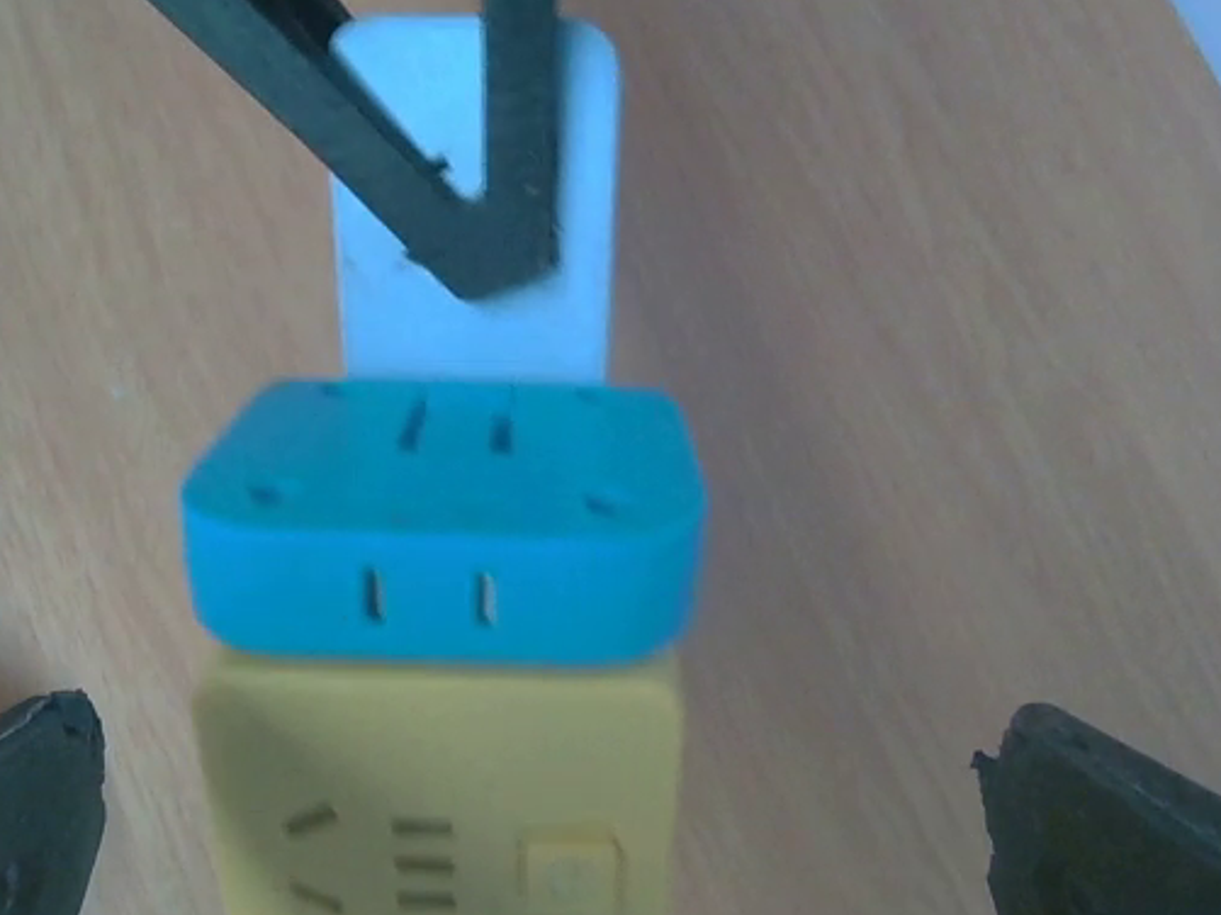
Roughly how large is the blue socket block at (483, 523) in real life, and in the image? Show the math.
Real size ≈ 5.8 cm
Endpoints: (185, 518), (701, 528)
Size in pixels = √((701 - 185)² + (528 - 518)²) = 516 px
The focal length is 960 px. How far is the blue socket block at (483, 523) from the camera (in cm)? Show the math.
Distance from the camera = focal length × real size / size in pixels = 960 × 5.8 / 516 = 10.8 cm
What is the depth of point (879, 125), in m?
0.386
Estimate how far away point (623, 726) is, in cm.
11.1
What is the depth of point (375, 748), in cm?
11.2
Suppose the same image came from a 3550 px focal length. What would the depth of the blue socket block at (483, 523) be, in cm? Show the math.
Distance from the camera = focal length × real size / size in pixels = 3550 × 5.8 / 516 = 39.9 cm
